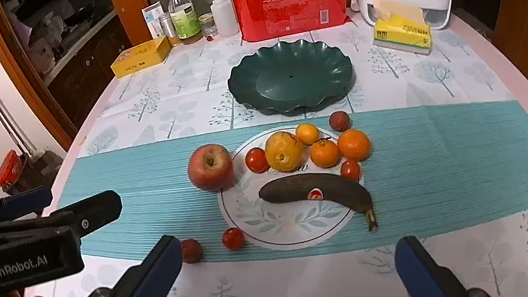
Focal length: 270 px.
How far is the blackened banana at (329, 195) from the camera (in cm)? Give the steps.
True size ≈ 13.0 cm
Opposite edges: (274, 180), (373, 208)
Size in pixels = √((373 - 274)² + (208 - 180)²) = 103 px
Depth = focal length × true size / size in pixels = 270 × 13.0 / 103 = 34.1 cm
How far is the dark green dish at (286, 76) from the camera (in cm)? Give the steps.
True size ≈ 24.4 cm
Opposite edges: (228, 86), (352, 67)
Size in pixels = √((352 - 228)² + (86 - 67)²) = 125 px
Depth = focal length × true size / size in pixels = 270 × 24.4 / 125 = 52.7 cm
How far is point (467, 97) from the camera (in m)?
0.428
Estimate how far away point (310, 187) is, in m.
0.331
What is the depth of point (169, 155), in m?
0.441
